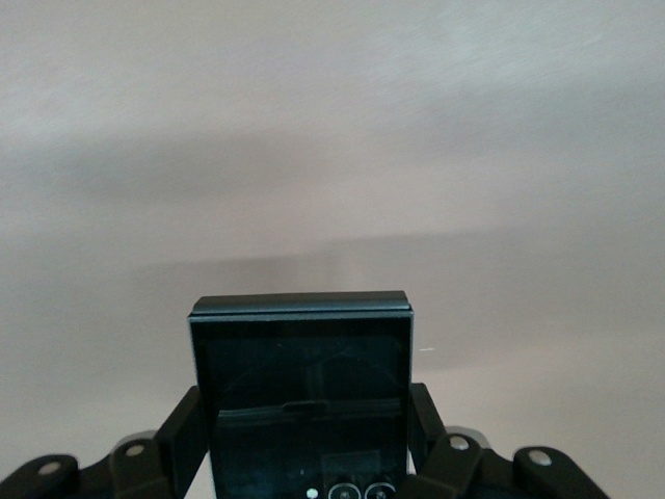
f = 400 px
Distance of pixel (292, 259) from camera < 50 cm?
Yep.
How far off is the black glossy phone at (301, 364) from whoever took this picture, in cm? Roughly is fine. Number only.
13
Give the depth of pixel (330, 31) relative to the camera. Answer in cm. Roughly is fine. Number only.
18
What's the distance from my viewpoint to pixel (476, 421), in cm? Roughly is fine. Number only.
26
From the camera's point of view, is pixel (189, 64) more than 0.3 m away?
Nope.
